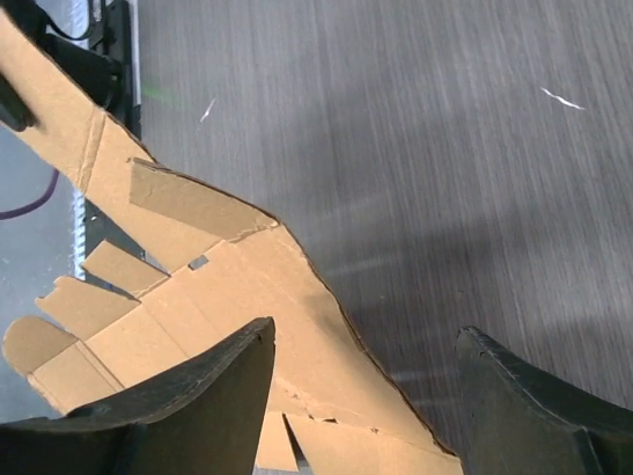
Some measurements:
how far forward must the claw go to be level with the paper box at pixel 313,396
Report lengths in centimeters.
2.0 cm
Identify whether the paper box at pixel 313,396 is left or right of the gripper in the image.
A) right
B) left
B)
